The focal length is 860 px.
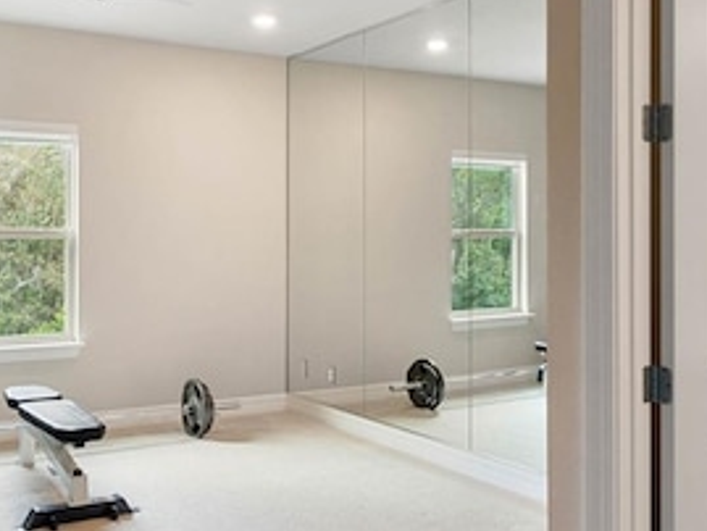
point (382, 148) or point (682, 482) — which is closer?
point (682, 482)

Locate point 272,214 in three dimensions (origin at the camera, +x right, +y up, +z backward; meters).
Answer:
(-0.63, 0.39, -6.43)

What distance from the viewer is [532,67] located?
4.91 metres

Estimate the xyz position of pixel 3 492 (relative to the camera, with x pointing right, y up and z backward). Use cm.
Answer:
(-179, -116, -426)

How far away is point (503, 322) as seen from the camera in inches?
193

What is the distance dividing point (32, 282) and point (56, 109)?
116 centimetres

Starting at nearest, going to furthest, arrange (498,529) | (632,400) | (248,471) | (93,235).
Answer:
(632,400) → (498,529) → (248,471) → (93,235)

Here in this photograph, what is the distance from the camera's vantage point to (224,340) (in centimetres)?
623

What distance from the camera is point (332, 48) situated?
6050mm

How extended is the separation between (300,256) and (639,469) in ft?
14.7

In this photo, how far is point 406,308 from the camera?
18.0 ft

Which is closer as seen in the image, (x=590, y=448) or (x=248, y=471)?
(x=590, y=448)

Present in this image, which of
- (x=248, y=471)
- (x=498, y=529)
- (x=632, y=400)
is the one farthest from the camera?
(x=248, y=471)

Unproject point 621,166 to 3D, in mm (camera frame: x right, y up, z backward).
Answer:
(594, 224, -1996)

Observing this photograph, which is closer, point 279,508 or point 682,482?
point 682,482

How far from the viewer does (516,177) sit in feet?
16.2

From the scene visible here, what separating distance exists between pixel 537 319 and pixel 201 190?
2.66 meters

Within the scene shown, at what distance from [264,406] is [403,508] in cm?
235

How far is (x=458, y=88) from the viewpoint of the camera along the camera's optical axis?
5.11 metres

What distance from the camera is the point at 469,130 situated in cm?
506

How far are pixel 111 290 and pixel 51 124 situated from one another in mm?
1178

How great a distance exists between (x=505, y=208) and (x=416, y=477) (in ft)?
5.18

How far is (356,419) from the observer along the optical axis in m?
5.81
